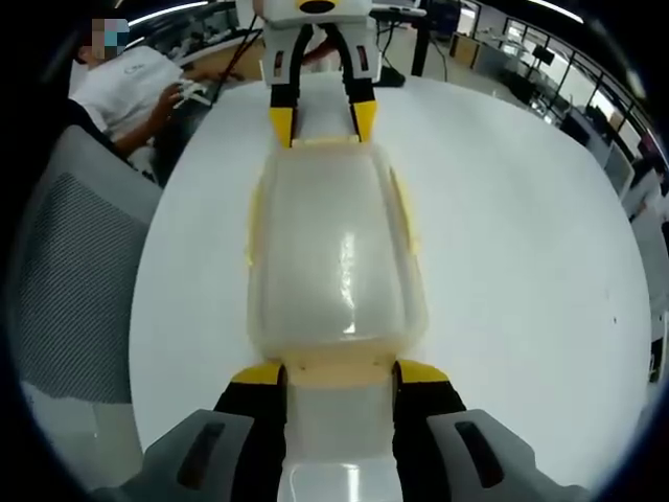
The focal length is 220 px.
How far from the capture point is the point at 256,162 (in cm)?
19.3

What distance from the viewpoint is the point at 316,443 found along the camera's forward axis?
10.2 cm

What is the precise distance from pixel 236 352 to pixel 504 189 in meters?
0.287

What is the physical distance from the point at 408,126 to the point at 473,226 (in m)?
0.144

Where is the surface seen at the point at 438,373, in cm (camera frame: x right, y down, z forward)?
(4.6, 5.3, 8.5)

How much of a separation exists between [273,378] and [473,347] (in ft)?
0.420

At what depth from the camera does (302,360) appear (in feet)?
0.379

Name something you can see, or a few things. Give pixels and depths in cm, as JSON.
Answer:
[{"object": "side latches", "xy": [402, 214], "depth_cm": 16.3}]

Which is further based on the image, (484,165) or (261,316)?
(484,165)

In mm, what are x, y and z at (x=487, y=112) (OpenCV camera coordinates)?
(264, -259, 260)

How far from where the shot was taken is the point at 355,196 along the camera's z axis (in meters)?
0.172

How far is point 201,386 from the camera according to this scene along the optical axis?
0.114 metres

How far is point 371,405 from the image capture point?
0.113 m

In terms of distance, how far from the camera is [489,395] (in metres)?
0.108

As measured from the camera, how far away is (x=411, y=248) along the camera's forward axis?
0.151 m

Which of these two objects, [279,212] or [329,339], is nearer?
[329,339]

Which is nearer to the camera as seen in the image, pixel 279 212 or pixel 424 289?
pixel 424 289

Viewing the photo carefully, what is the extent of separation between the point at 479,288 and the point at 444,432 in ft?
0.403
